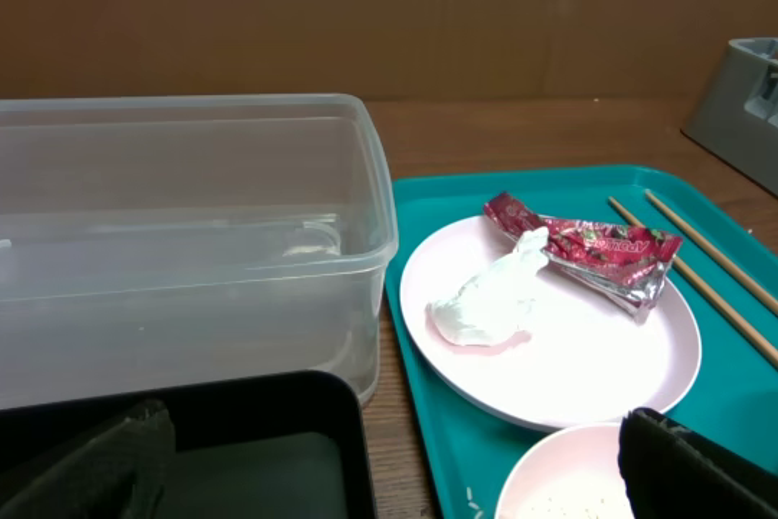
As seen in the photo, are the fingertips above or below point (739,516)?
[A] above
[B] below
[A]
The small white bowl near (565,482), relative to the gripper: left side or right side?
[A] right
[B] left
[A]
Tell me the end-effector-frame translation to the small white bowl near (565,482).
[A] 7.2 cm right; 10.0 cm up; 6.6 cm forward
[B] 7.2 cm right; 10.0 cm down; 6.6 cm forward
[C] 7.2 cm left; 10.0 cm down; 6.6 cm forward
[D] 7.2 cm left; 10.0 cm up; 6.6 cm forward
[B]
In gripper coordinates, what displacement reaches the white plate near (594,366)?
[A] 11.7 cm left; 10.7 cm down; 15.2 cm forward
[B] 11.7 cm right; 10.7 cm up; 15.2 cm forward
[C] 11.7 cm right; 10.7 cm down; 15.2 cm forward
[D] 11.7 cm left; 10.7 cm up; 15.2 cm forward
[C]
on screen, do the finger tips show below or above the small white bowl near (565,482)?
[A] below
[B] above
[B]
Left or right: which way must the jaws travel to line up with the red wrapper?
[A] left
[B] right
[B]
